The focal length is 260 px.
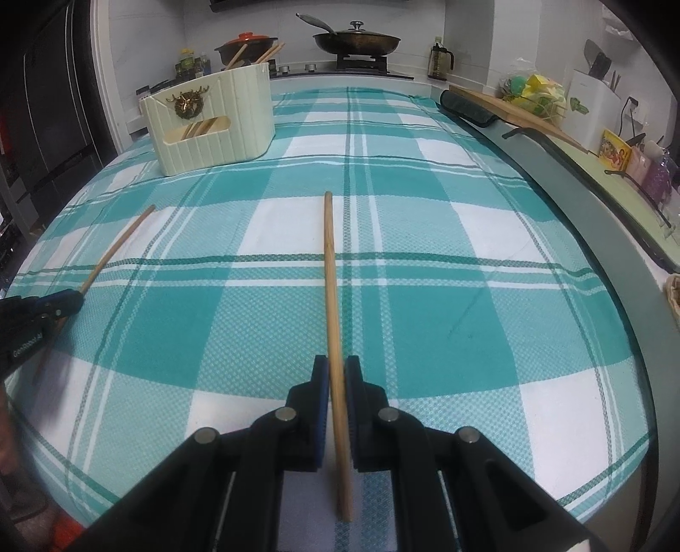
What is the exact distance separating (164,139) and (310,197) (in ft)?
0.739

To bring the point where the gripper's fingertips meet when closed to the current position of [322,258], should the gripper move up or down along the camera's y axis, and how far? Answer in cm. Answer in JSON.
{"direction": "up", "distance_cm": 6.0}

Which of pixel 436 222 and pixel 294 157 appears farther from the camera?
pixel 294 157

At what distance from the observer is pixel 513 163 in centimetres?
30.5

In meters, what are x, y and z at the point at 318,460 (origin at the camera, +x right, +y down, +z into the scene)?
(-0.005, 0.048, 0.065)

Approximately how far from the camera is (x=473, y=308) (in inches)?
5.80

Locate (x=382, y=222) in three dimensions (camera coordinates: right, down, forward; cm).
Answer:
(3.7, -5.6, 19.8)

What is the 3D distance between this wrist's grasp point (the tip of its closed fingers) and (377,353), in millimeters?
22

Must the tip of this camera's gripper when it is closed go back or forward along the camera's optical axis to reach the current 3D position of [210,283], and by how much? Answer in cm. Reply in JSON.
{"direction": "forward", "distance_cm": 3.3}

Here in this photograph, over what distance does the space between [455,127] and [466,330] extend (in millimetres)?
481

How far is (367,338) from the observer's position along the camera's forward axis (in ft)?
0.452

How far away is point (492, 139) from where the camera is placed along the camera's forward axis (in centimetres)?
32.8

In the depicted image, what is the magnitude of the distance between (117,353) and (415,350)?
0.188 meters

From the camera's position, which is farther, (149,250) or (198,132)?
(198,132)

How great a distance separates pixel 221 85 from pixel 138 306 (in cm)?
24.4

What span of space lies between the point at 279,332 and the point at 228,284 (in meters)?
0.053

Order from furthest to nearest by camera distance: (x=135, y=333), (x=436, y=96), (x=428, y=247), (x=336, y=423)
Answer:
(x=436, y=96) > (x=428, y=247) > (x=135, y=333) > (x=336, y=423)

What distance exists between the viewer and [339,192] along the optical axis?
0.743 ft

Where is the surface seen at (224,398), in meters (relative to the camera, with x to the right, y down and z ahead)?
(-0.056, 0.053, 0.116)

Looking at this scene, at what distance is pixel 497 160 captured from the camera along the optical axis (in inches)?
12.15

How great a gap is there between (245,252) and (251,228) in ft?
0.092

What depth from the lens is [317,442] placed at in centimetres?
6.9

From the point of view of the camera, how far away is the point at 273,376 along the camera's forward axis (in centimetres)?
12.4

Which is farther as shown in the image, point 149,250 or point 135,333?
point 149,250

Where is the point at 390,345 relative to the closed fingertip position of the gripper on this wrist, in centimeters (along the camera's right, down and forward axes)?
(2.8, -0.9, 0.5)

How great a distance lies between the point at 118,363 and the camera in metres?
0.122

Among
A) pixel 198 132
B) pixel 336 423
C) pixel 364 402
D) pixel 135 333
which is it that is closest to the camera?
pixel 364 402
